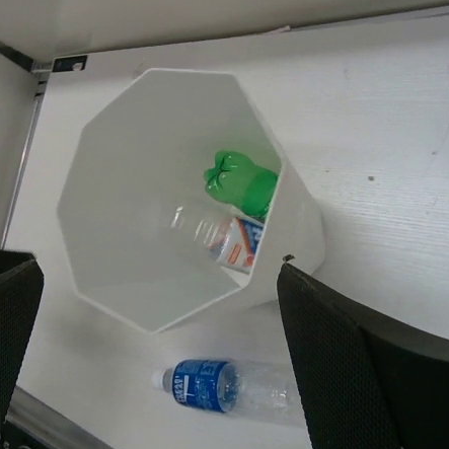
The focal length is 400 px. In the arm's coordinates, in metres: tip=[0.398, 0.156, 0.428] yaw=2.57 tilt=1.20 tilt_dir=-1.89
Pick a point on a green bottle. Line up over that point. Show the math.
Green bottle: at (241, 183)
Going straight down, the gripper lands at: (350, 304)
Offset right in the picture ≈ -0.086 m
Offset up in the picture ≈ 0.134 m
Picture right, in the arm's axes = (cos(yaw), sin(yaw)) = (cos(2.57), sin(2.57)) = (-0.841, 0.541)
Picture up, in the arm's axes = (-sin(yaw), cos(yaw)) = (-0.541, -0.841)
Move = offset right * picture right + offset up * picture up = -0.086 * (-0.841, 0.541) + 0.134 * (-0.541, -0.841) = (0.000, -0.159) m
New position = tip + move = (0.398, 0.156) + (0.000, -0.159) = (0.398, -0.003) m
Distance to move = sqrt(0.000^2 + (-0.159)^2) = 0.159 m
Already lined up (within 0.02 m)? 0.159 >= 0.02, so no
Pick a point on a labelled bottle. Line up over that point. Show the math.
Labelled bottle: at (250, 389)
Going straight down, the gripper lands at: (350, 304)
Offset right in the picture ≈ -0.134 m
Offset up in the picture ≈ -0.112 m
Picture right, in the arm's axes = (cos(yaw), sin(yaw)) = (cos(2.57), sin(2.57)) = (-0.841, 0.541)
Picture up, in the arm's axes = (-sin(yaw), cos(yaw)) = (-0.541, -0.841)
Move = offset right * picture right + offset up * picture up = -0.134 * (-0.841, 0.541) + (-0.112) * (-0.541, -0.841) = (0.173, 0.022) m
New position = tip + move = (0.398, 0.156) + (0.173, 0.022) = (0.571, 0.178) m
Distance to move = sqrt(0.173^2 + 0.022^2) = 0.174 m
Already lined up (within 0.02 m)? 0.174 >= 0.02, so no
